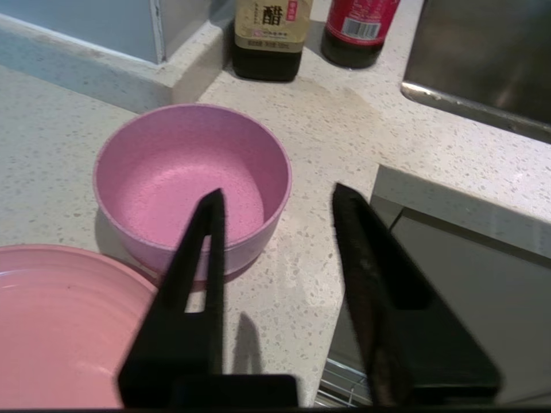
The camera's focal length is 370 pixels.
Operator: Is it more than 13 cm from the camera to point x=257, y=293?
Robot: Yep.
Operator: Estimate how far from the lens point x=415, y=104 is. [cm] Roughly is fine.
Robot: Depth: 37 cm.
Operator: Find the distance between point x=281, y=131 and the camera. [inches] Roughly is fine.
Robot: About 13 in.
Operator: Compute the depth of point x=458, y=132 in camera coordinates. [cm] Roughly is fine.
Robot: Its depth is about 35 cm.
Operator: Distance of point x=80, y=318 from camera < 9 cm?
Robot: Nope.
